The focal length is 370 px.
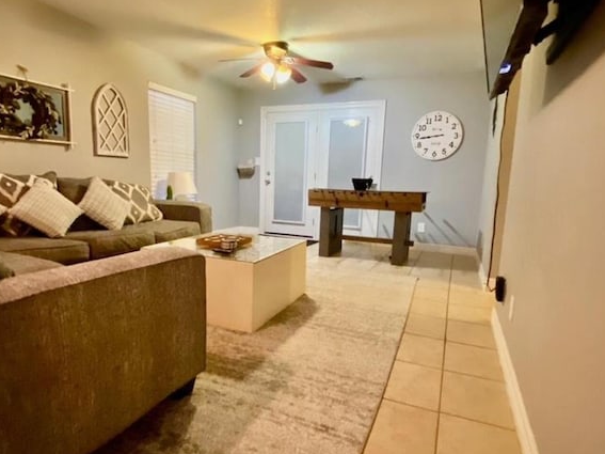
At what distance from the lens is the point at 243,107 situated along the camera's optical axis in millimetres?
6002

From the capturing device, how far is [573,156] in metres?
1.14

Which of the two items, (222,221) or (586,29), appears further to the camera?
(222,221)

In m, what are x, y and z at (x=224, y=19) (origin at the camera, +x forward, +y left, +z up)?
(3.32, 0.70, 1.86)

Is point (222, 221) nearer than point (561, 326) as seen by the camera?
No

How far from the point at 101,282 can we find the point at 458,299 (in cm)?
265

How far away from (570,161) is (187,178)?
3966 millimetres

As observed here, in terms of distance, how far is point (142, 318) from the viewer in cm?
119

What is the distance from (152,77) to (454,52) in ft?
11.2

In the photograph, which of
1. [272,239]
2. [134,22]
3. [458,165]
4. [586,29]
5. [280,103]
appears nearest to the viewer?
[586,29]

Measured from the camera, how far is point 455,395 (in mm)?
1614

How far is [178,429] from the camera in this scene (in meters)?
1.31

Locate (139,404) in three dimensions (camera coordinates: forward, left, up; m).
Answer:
(1.22, 0.56, -0.60)

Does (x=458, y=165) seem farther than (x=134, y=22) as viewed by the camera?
Yes

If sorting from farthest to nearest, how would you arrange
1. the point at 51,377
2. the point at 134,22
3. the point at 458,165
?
the point at 458,165
the point at 134,22
the point at 51,377

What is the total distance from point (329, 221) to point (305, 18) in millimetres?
2047

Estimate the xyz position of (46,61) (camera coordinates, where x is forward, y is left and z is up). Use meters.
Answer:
(3.16, 2.23, 1.43)

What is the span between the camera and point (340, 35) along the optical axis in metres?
3.66

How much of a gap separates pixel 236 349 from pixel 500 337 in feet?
4.80

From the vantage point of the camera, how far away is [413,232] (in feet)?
17.1

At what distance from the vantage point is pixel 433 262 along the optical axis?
428 cm

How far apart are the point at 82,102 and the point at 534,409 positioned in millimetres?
4080

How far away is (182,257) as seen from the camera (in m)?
1.36
